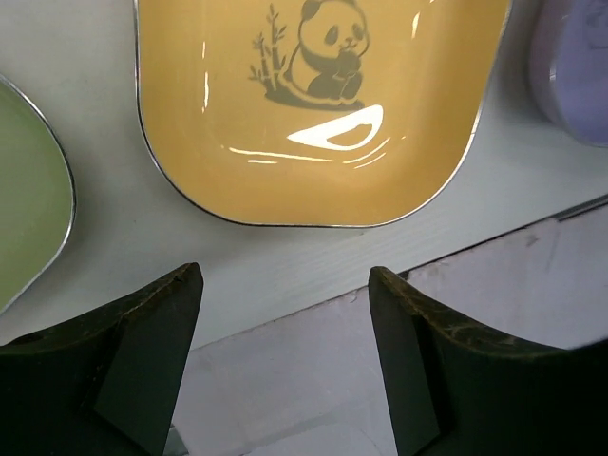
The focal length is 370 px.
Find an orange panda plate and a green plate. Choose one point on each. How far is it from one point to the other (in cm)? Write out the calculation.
Orange panda plate: at (317, 113), depth ≈ 18.4 cm
Green plate: at (36, 182), depth ≈ 16.7 cm
Gap in the image plane ≈ 13.3 cm
Depth gap = 18.4 − 16.7 = 1.7 cm
Distance = √(gap in the image plane² + depth gap²) = √(13.3² + 1.7²) = 13.4 cm
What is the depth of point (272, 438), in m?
0.27
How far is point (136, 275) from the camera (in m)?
0.20
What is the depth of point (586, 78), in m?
0.21
